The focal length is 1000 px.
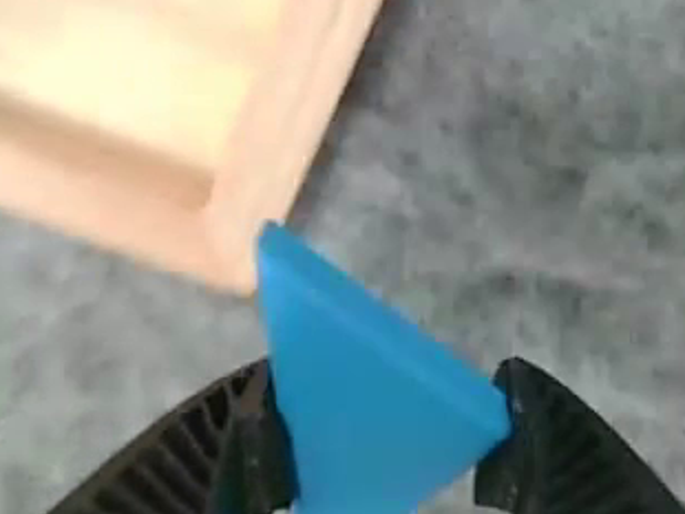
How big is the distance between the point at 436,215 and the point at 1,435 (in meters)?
0.079

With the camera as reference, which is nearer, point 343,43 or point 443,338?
point 343,43

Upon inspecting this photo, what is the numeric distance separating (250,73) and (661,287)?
2.60 inches

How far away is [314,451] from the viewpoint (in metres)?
0.117

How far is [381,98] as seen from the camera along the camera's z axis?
132 millimetres

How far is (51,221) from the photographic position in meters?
0.133

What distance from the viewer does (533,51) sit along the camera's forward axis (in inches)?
5.03

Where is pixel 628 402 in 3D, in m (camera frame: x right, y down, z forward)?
(0.044, 0.022, 0.153)

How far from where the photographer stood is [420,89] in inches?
5.16

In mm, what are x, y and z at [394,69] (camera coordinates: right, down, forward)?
(7, -25, 130)

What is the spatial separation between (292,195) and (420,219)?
0.021m

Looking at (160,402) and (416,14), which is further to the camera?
(160,402)

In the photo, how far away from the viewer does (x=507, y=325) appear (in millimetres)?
148

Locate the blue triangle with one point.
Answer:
(361, 418)

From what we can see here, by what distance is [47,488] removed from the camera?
0.547 feet

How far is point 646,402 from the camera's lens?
0.502 ft

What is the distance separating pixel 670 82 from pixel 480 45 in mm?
25
